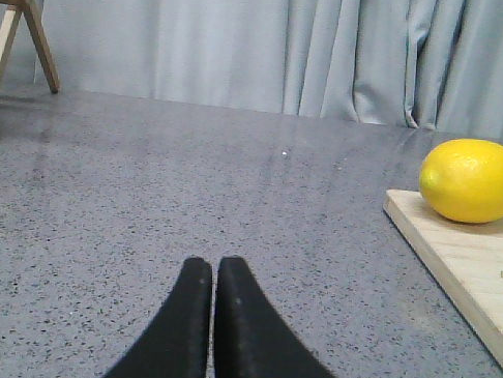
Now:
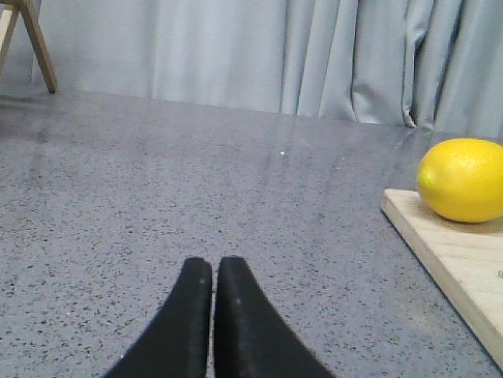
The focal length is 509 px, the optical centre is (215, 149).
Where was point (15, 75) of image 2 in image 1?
[18, 75]
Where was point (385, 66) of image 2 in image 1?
[387, 67]
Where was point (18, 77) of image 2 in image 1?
[21, 77]
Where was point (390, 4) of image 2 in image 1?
[392, 5]
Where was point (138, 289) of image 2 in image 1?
[140, 289]
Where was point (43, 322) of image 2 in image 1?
[47, 321]
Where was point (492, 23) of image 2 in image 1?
[494, 23]
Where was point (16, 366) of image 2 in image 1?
[19, 365]
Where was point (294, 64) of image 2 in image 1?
[296, 65]
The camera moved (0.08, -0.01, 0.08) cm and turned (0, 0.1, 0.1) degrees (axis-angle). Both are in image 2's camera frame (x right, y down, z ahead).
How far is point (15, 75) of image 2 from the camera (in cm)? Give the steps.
Match in image 1: (18, 75)
Lens distortion: small
With the camera's turn undone = (18, 75) rotated by (0, -0.1, -0.1) degrees = (17, 75)
Disparity in x = 17 − 15 = 2 px, too small to triangulate
Depth by eye ≈ 75.1 cm
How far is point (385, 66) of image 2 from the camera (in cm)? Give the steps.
Match in image 1: (387, 67)
Lens distortion: small
With the camera's turn undone = (387, 67) rotated by (0, -0.1, -0.1) degrees = (386, 67)
Disparity in x = 386 − 385 = 1 px, too small to triangulate
Depth by eye ≈ 74.3 cm
